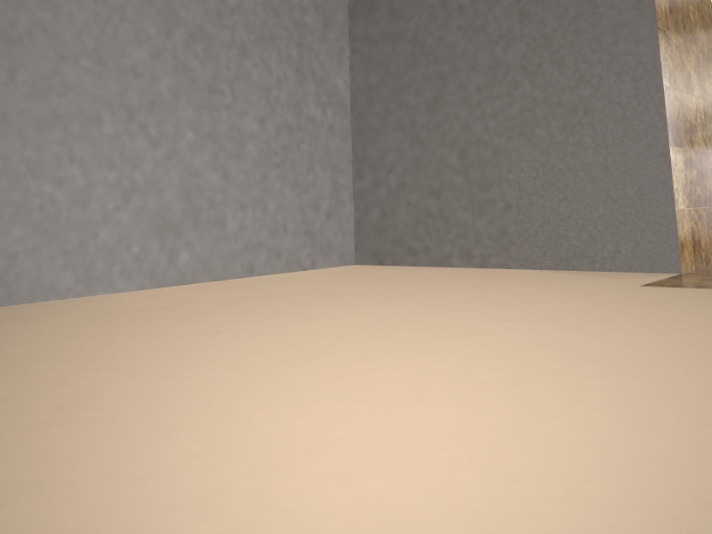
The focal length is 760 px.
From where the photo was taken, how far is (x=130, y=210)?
422cm

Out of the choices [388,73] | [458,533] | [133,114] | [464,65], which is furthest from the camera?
[388,73]

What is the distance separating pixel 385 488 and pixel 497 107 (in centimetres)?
408

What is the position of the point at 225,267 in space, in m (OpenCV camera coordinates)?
(-0.80, 0.00, 4.80)

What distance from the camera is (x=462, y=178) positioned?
517cm

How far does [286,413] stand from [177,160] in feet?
10.1

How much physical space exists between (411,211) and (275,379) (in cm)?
360

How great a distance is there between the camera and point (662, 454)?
1.33m

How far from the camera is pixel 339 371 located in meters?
2.04

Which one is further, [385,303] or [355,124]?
[355,124]

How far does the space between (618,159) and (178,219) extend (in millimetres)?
2636

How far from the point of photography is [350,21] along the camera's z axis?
5656 mm

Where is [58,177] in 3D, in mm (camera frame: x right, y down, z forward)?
(-1524, -448, 3871)

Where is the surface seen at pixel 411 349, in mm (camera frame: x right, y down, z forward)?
(160, 229, 2317)

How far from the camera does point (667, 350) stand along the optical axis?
2195 mm

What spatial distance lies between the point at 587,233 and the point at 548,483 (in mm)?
3671

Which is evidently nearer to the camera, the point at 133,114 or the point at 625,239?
the point at 133,114

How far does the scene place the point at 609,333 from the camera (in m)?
2.49

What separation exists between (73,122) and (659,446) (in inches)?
133

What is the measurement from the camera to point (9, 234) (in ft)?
12.1

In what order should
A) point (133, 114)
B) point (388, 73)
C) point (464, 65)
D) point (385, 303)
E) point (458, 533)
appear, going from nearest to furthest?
point (458, 533), point (385, 303), point (133, 114), point (464, 65), point (388, 73)

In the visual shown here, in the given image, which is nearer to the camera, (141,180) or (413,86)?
(141,180)

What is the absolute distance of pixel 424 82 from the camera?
17.4ft
